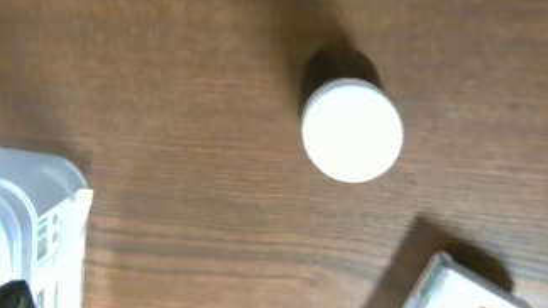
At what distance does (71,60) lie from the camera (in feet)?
0.934

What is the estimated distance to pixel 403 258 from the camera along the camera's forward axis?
0.295 meters

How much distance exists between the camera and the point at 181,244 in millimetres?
300

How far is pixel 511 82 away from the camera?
10.86 inches

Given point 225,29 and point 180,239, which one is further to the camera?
point 180,239

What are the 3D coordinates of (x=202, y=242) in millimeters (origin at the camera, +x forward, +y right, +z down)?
(299, -38, 47)

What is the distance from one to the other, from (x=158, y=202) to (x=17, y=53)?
10.8 centimetres

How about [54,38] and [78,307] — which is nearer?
[54,38]

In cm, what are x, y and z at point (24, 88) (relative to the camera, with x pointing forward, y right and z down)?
(28.8, -13.2, -3.5)

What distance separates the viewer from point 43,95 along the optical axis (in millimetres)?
289

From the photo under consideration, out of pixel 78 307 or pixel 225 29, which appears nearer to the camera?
pixel 225 29

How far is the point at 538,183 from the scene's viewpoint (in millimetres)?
284

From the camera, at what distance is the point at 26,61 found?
0.937 ft

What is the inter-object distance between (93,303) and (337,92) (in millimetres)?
210

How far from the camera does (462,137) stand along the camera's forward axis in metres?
0.282

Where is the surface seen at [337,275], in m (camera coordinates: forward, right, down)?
(0.298, 0.034, 0.064)

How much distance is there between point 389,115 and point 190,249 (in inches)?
6.57

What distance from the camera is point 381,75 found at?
0.278 metres

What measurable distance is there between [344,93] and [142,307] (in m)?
0.197

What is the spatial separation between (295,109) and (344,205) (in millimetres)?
57

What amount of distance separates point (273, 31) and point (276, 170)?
0.072m
